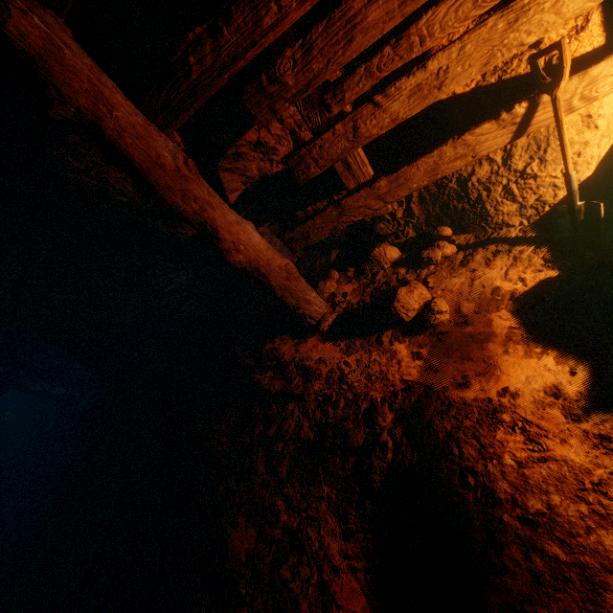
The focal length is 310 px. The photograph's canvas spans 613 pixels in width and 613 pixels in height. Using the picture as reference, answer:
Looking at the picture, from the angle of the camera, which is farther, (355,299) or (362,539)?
(355,299)

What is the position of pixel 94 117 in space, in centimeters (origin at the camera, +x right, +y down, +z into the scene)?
(-123, -110, 178)

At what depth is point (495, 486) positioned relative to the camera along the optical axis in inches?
66.9

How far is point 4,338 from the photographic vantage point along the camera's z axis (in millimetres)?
5031

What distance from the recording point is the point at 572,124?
2053mm

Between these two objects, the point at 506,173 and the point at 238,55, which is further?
the point at 506,173

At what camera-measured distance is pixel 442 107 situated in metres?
2.31

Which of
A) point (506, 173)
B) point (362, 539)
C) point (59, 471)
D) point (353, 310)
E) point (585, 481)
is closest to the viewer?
point (585, 481)

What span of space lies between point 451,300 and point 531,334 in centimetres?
70

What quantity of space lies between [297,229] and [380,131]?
0.99 m

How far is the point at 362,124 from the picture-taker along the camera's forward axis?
6.72 ft

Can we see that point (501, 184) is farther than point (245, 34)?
Yes

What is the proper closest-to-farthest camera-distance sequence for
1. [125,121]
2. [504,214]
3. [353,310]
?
[125,121] → [504,214] → [353,310]

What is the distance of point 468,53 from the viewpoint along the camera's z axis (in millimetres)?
1748

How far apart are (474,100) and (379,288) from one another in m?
1.68

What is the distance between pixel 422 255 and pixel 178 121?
229 cm

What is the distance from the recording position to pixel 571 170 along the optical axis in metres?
2.02

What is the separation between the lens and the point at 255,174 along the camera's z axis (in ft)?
10.3

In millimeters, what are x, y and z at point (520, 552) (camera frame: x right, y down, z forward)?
(1067, 1224, 1527)

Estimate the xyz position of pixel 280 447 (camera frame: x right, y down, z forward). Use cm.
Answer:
(-24, 131, 285)

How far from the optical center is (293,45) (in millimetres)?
1730

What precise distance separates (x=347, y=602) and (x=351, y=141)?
10.1ft

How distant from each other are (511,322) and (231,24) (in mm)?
2533
